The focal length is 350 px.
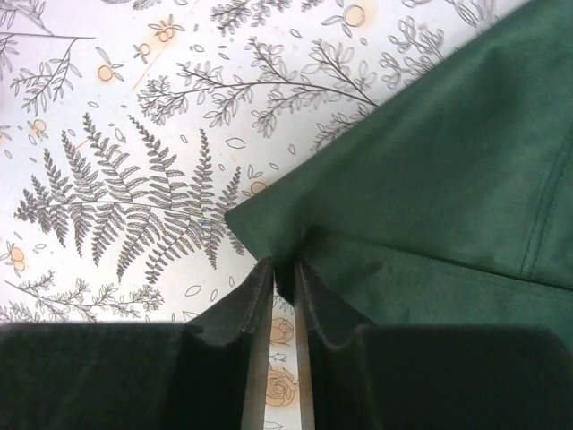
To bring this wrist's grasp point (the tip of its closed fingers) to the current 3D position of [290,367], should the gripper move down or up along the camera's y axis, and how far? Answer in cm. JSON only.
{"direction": "down", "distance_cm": 7.0}

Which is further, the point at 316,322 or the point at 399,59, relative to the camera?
the point at 399,59

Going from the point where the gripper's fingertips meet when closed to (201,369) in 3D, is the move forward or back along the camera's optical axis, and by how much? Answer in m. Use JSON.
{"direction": "back", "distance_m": 0.104}

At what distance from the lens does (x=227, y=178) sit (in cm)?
19.0

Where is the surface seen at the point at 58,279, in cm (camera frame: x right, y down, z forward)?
(-15.2, 4.1, 23.2)

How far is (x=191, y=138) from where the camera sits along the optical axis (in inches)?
7.46

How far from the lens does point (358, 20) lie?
0.159 meters

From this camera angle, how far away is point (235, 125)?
18.3 cm

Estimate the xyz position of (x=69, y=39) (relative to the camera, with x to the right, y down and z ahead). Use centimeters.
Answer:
(-12.0, -9.8, 19.1)

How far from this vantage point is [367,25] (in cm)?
15.9

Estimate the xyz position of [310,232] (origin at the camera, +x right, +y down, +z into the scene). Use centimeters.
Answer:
(1.2, 0.7, 17.6)

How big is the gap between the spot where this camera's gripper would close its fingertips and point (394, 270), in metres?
0.063

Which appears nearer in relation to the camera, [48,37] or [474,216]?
[474,216]

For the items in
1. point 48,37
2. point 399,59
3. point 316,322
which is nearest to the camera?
point 316,322

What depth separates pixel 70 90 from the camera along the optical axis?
19.8 centimetres

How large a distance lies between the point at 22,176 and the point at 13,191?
0.013 metres

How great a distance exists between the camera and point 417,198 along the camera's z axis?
167 millimetres

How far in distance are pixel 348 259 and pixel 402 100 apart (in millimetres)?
79

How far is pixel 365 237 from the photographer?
0.176 metres

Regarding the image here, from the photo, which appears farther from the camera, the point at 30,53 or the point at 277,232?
the point at 30,53

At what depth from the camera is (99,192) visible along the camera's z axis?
209 millimetres

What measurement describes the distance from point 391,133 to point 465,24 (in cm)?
5.6

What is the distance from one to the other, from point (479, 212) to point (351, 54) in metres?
0.096

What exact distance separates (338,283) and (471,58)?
0.118 m

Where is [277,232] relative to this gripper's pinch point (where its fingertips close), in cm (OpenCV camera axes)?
(-0.3, -1.3, 1.6)

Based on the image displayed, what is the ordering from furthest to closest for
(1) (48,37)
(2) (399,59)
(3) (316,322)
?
(1) (48,37) → (2) (399,59) → (3) (316,322)

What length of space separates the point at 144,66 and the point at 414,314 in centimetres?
19.2
